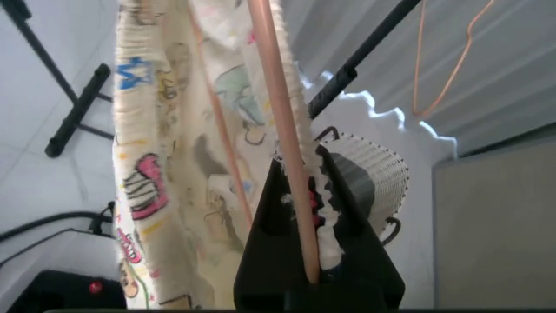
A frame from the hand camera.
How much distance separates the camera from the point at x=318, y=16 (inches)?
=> Approximately 43.8 inches.
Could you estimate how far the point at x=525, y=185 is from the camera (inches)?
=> Looks like 43.9 inches.
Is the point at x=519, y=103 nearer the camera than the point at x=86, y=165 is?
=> no
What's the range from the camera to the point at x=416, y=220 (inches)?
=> Roughly 54.1 inches.
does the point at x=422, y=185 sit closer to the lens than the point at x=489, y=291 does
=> no
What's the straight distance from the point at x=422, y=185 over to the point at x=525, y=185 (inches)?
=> Looks like 16.4 inches.
